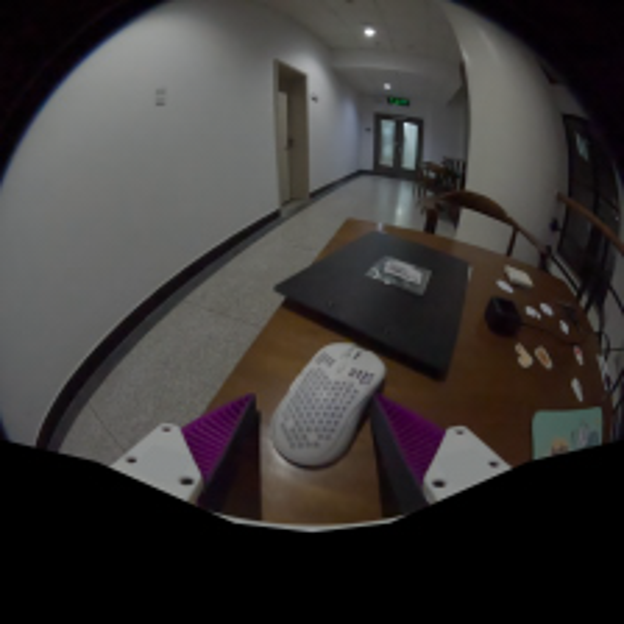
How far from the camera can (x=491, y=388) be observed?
197mm

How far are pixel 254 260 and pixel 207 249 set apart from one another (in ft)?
1.397

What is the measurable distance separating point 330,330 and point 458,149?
712.0 centimetres

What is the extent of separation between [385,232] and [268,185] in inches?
92.16

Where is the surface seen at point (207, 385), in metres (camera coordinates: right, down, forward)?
(-0.506, 0.360, 1.062)

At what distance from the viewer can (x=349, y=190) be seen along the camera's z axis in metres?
4.292

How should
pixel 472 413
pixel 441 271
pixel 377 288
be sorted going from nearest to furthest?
pixel 472 413, pixel 377 288, pixel 441 271

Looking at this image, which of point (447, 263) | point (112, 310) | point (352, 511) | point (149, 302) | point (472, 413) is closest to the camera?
point (352, 511)

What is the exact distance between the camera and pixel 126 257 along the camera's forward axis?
1158 mm

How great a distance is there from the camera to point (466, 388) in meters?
0.203

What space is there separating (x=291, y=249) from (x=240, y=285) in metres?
0.672

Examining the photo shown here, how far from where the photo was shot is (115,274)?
110.6cm

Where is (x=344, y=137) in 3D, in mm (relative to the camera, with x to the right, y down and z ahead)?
(666, -3664, 4168)

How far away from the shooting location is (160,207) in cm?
128.1

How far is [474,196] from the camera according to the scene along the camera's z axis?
34.57 inches

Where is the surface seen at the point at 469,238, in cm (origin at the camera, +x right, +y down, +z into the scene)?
(114.6, -53.3, 145.3)

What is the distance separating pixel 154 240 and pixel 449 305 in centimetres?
169.3

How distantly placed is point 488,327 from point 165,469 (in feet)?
1.198

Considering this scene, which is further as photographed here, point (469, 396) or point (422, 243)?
point (422, 243)

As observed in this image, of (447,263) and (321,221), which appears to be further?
(321,221)

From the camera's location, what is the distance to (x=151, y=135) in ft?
3.039

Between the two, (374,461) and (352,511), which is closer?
(352,511)

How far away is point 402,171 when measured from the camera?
5545 millimetres
